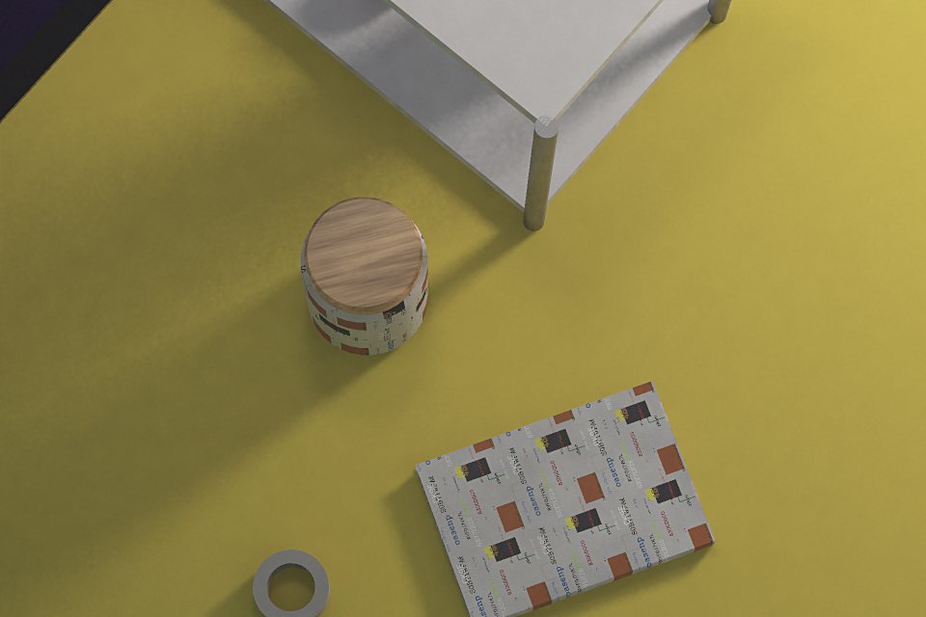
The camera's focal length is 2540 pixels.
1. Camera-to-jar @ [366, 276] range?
1.63 m.
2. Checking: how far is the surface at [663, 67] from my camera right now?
1.77 m.
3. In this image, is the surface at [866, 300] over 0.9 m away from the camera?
Yep.
